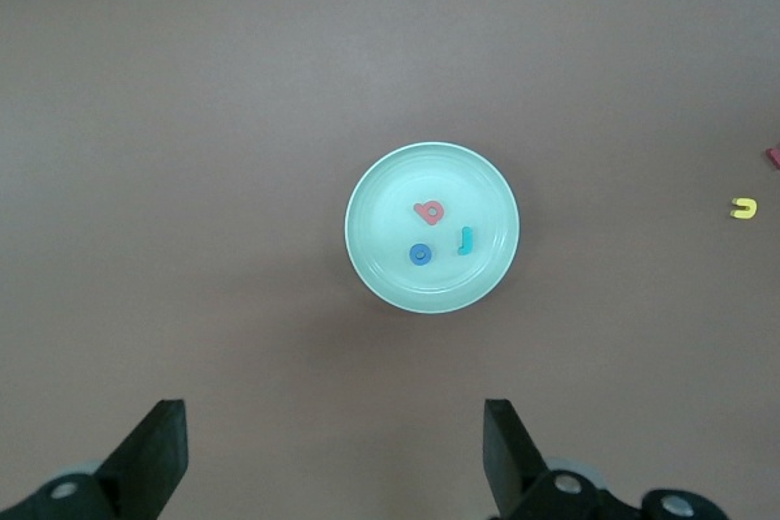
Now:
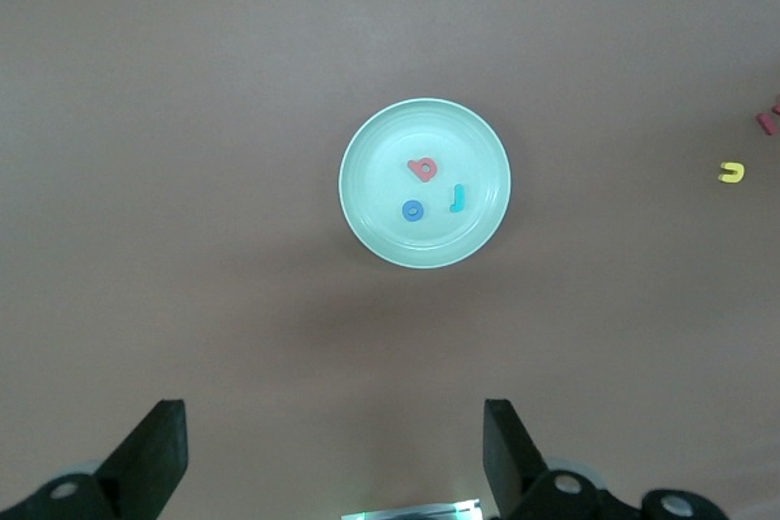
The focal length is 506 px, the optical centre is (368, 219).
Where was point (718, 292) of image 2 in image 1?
[736, 330]
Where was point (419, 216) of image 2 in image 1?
[427, 260]
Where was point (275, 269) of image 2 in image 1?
[281, 315]
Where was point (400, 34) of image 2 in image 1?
[403, 78]
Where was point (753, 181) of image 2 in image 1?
[766, 217]
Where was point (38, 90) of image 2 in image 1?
[43, 141]
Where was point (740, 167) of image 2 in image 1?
[752, 203]
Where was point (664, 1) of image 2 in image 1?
[667, 40]
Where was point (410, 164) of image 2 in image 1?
[417, 208]
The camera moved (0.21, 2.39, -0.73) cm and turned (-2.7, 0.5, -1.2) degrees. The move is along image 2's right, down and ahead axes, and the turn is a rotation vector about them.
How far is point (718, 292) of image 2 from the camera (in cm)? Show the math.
Same point in image 1: (736, 330)
Lens distortion: small
Corrected for the turn = (736, 330) rotated by (2.7, -0.5, 1.2) degrees = (724, 312)
Disparity in y = 312 - 292 = 20 px
Pixels from centre = 312 - 219 = 93 px
Depth = (focal length × move down - pixels from centre × move ahead) / disparity = (506 × 2.39 - 93 × (-0.73)) / 20 = (1209.34 - (-67.89)) / 20 = 1277.23 / 20 = 63.9 cm
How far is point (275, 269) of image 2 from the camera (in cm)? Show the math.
Same point in image 1: (281, 315)
Lens distortion: small
Corrected for the turn = (281, 315) rotated by (2.7, -0.5, 1.2) degrees = (275, 289)
Disparity in y = 289 - 269 = 20 px
Pixels from centre = 289 - 219 = 70 px
Depth = (focal length × move down - pixels from centre × move ahead) / disparity = (506 × 2.39 - 70 × (-0.73)) / 20 = (1209.34 - (-51.1)) / 20 = 1260.44 / 20 = 63.0 cm
